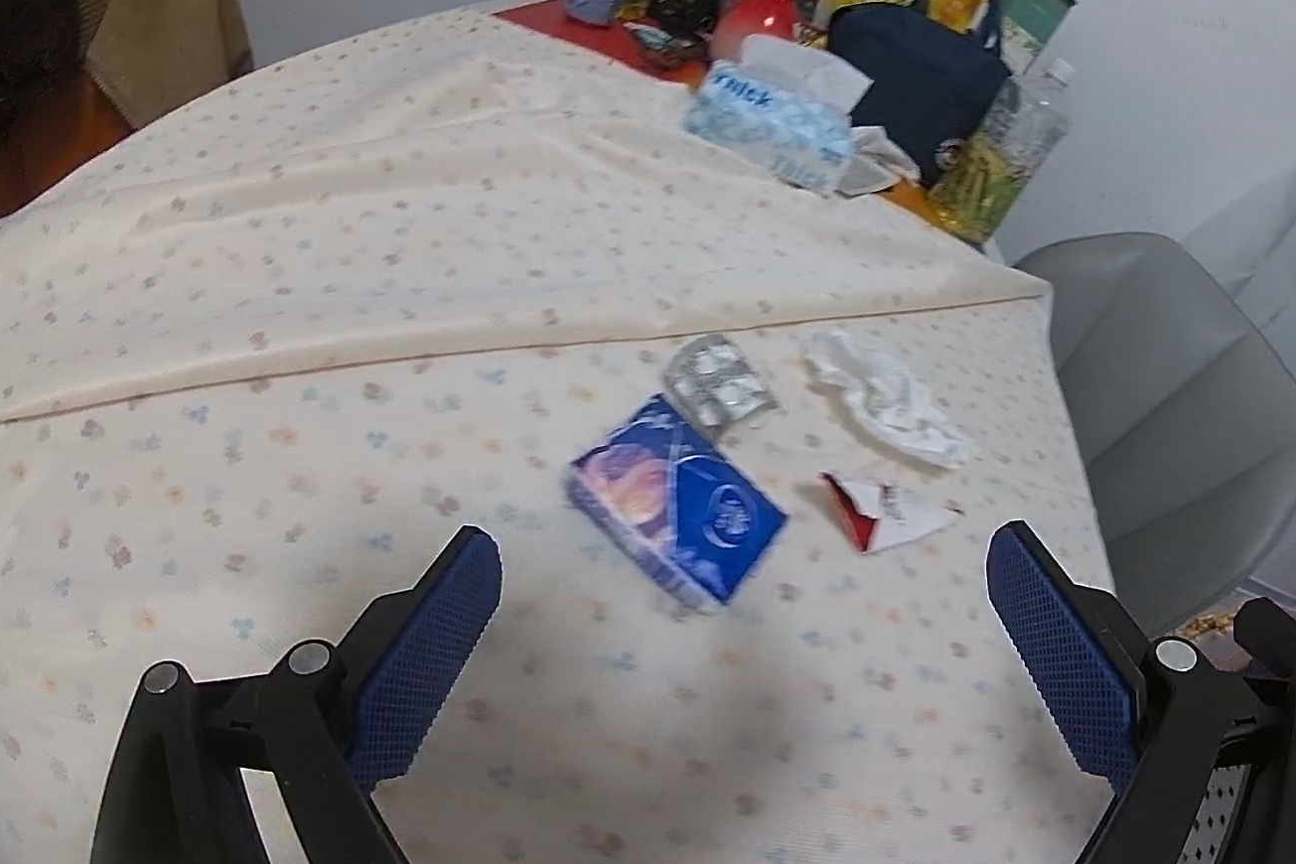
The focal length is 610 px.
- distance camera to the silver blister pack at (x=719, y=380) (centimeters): 26.2
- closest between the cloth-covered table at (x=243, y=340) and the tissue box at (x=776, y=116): cloth-covered table
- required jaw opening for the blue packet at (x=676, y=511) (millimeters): 70
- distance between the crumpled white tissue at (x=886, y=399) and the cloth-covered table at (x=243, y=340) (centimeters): 29.4
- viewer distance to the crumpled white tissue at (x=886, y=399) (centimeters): 30.9
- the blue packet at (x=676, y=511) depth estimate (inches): 8.3
